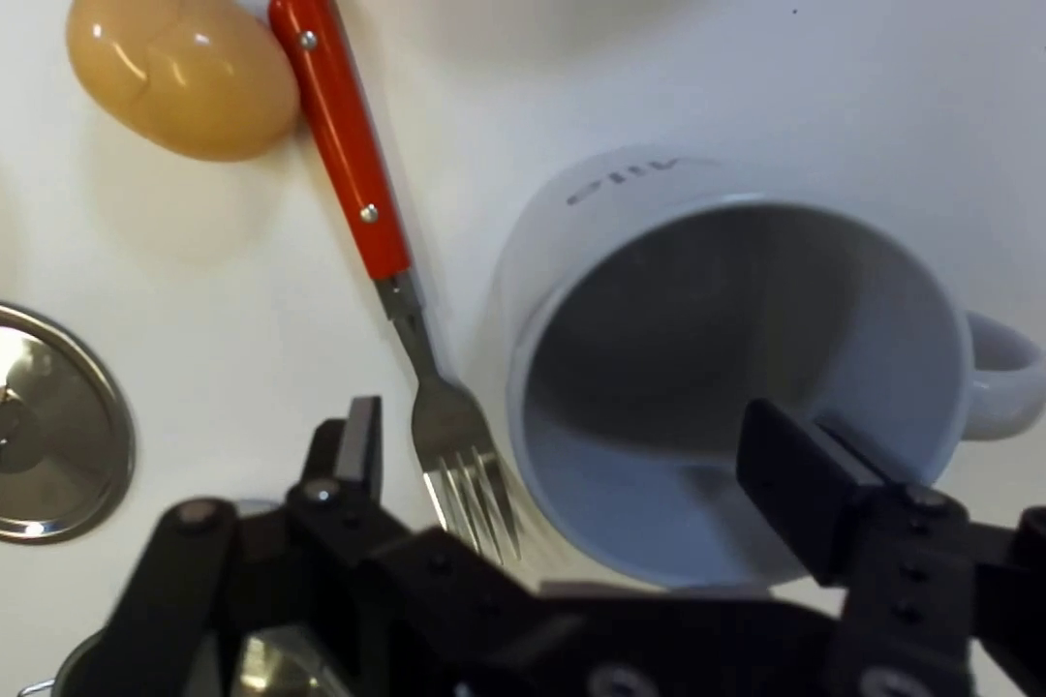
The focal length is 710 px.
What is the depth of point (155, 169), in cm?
22.8
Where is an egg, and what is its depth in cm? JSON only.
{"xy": [184, 77], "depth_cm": 18.1}
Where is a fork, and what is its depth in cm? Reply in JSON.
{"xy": [450, 427], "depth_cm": 24.6}
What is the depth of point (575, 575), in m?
0.267
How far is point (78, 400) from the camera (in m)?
0.258
